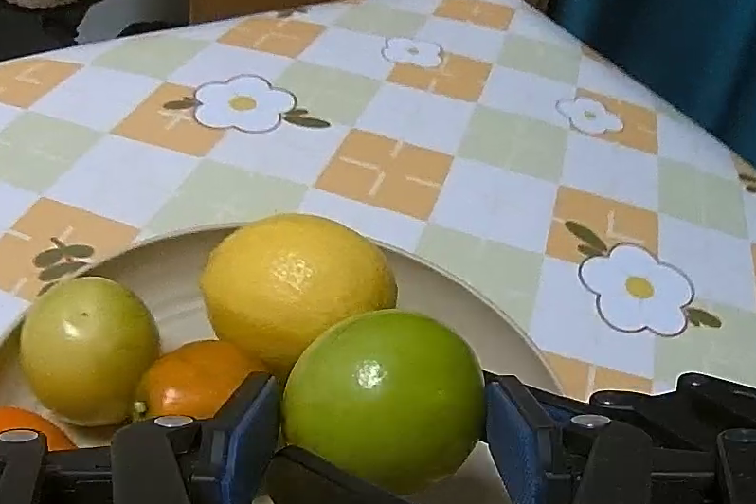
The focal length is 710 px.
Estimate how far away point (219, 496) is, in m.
0.099
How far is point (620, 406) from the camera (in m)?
0.162
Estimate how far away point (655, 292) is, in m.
0.307
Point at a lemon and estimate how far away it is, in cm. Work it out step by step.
Location: (288, 277)
Edge pixels: (215, 331), (363, 237)
Size in the image = sqrt((363 - 215)**2 + (331 - 237)**2) = 175 px
Physical size ~ 5.5 cm
Distance = focal length * physical size / size in the image = 710 * 5.5 / 175 = 22.3 cm
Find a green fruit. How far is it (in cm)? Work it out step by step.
Location: (387, 392)
Edge pixels: (304, 352), (477, 439)
Size in the image = sqrt((477 - 304)**2 + (439 - 352)**2) = 194 px
Physical size ~ 4.2 cm
Distance = focal length * physical size / size in the image = 710 * 4.2 / 194 = 15.4 cm
